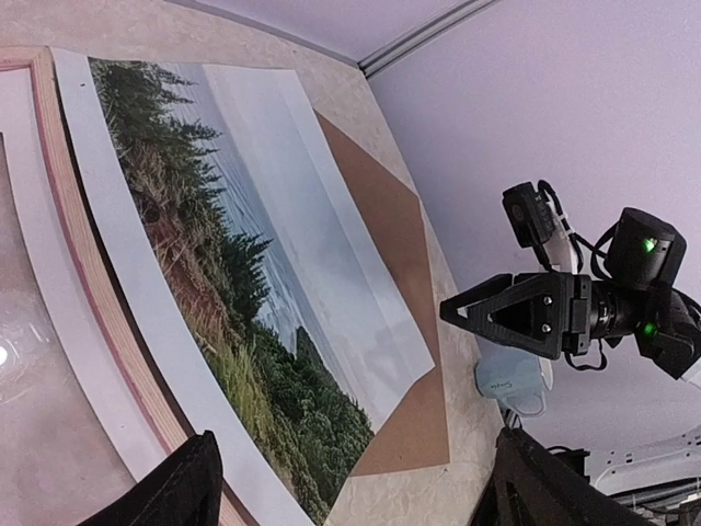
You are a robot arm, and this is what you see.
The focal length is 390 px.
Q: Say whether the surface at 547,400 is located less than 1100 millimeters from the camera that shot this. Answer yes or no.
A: yes
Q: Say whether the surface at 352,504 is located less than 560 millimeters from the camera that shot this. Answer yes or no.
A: yes
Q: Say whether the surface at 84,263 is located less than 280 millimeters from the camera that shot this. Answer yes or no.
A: yes
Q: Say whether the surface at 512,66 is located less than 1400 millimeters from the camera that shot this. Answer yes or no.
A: yes
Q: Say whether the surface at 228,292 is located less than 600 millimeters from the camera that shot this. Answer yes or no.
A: yes
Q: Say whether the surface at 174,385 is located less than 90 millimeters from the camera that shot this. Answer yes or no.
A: no
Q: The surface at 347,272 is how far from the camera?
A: ~396 millimeters
